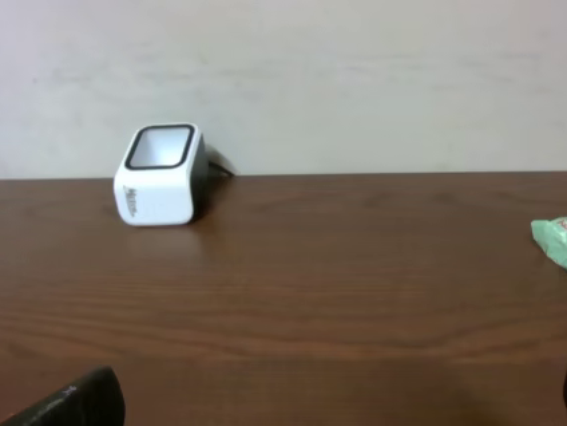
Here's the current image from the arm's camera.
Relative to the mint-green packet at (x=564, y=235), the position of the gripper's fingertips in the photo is lower.
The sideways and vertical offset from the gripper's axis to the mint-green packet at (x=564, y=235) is 213 mm to the right and 92 mm down.
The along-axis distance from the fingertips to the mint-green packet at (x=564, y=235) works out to 296 mm.
